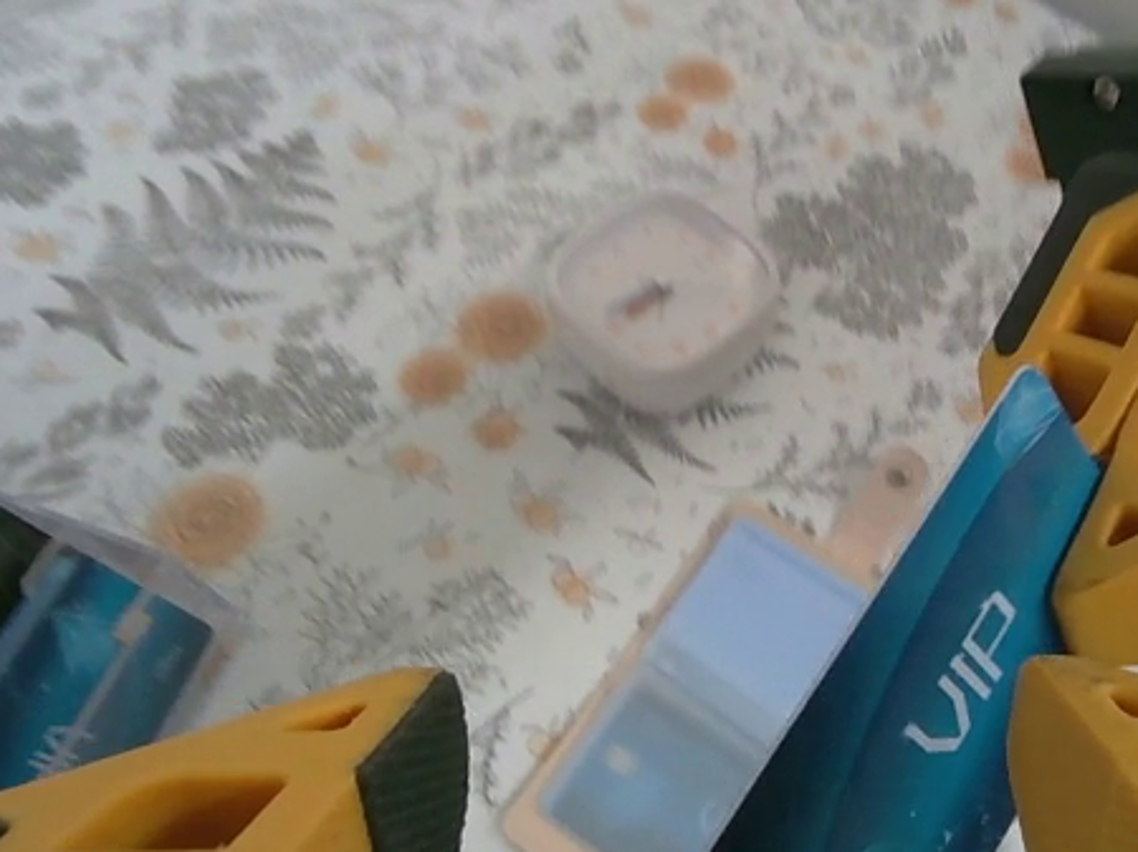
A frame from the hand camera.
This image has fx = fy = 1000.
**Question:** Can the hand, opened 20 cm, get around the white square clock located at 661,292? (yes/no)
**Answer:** Yes

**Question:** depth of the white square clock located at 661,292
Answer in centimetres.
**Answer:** 44.6 cm

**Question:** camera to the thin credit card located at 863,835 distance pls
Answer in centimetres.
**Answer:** 11.2 cm

